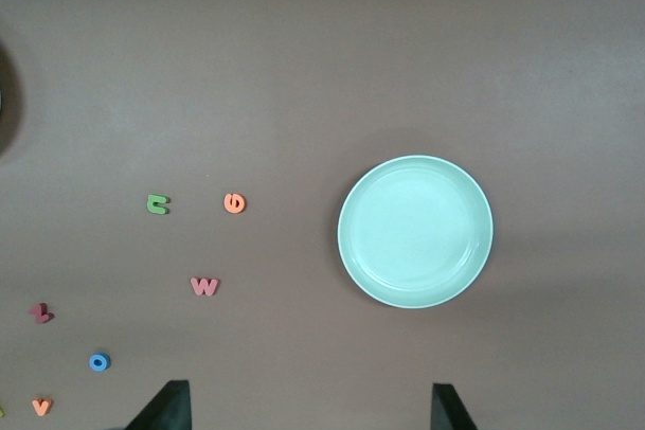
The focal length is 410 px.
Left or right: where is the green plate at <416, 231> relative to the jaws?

right

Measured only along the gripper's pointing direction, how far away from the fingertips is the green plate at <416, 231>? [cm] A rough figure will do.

38 cm

